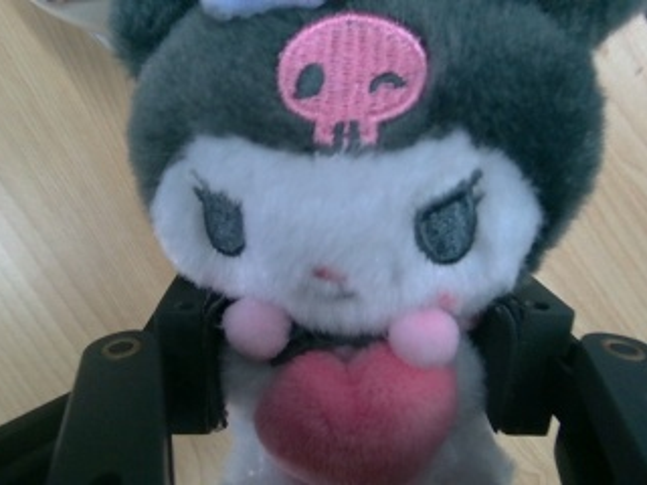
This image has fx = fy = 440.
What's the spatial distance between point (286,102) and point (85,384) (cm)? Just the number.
4.8
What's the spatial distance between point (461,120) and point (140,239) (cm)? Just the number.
22.4
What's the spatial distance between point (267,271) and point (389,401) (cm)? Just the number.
2.8
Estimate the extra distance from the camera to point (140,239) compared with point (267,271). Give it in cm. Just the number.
17.8
